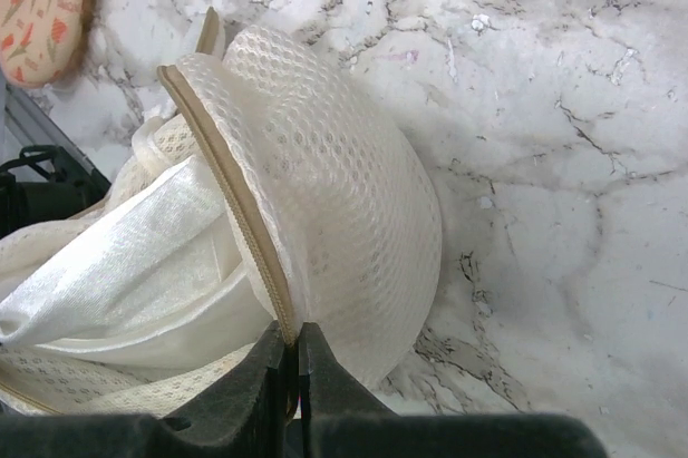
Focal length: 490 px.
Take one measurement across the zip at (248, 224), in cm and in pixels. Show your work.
Real size ≈ 8.2 cm
Endpoints: (173, 66), (293, 317)
Apparent size = √((293 − 173)² + (317 − 66)²) = 278 px
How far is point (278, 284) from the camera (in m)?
0.128
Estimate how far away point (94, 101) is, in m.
0.458
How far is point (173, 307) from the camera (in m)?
0.157
